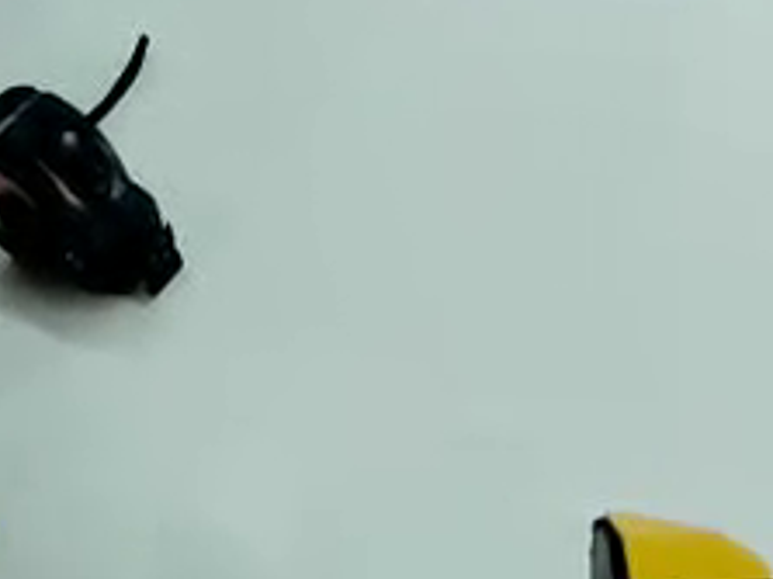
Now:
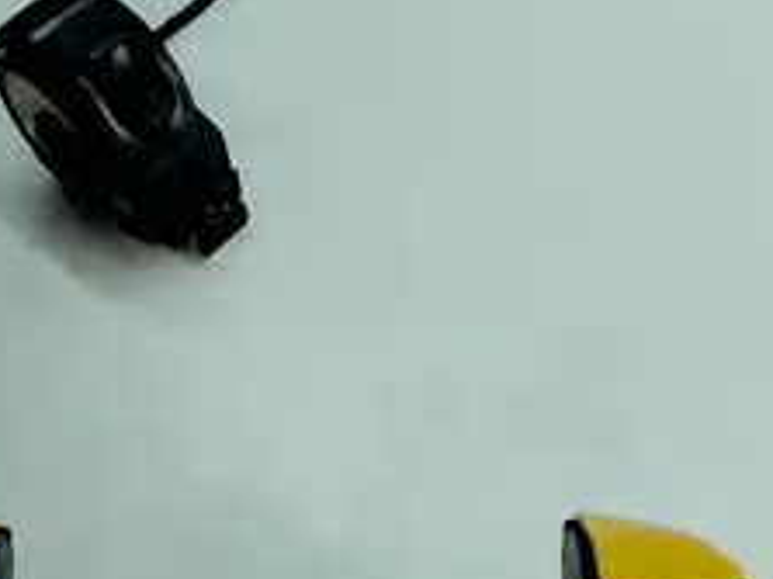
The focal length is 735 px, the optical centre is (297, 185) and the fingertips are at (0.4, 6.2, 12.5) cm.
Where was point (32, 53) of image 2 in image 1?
out of view
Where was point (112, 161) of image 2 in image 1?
[66, 226]
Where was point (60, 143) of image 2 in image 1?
[17, 220]
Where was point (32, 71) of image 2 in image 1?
out of view
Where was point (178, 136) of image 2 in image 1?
[117, 203]
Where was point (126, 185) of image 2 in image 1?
[79, 245]
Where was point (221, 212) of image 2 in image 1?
[163, 259]
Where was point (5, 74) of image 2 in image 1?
out of view
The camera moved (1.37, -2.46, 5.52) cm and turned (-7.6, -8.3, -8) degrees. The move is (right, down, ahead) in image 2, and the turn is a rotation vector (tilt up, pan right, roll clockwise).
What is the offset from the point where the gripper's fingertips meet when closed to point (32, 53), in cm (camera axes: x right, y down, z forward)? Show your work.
Match in image 1: out of view, so can't triangulate
Depth ≈ 23.7 cm
Right of the camera ≈ -9.0 cm
Down from the camera ≈ -4.5 cm
Offset = (right, down, depth) − fingertips = (-9.0, -4.5, 23.7) − (0.4, 6.2, 12.5) = (-9.4, -10.7, 11.2) cm
Between the fingers? no
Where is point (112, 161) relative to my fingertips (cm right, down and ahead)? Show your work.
Match in image 1: (66, 226)
Lens distortion: small
With the camera's turn undone = (66, 226) rotated by (7.6, 8.3, 8) degrees = (181, 104)
Parallax in x = 181 − 112 = 69 px
Pixels from centre = 181 − 297 = -116 px
Depth = (focal length × move right − pixels from centre × move ahead) ÷ parallax = (735 × 1.37 − (-116) × 5.52) ÷ 69 = (1006.95 − (-640.32)) ÷ 69 = 1647.27 ÷ 69 = 23.9 cm
Right of the camera = (x − centre x) × depth ÷ focal length = (112 − 297) × 23.9 ÷ 735 = -6.0 cm
Down from the camera = (y − centre y) × depth ÷ focal length = (161 − 185) × 23.9 ÷ 735 = -0.8 cm
Offset = (right, down, depth) − fingertips = (-6.0, -0.8, 23.9) − (0.4, 6.2, 12.5) = (-6.4, -7.0, 11.4) cm
Between the fingers? no
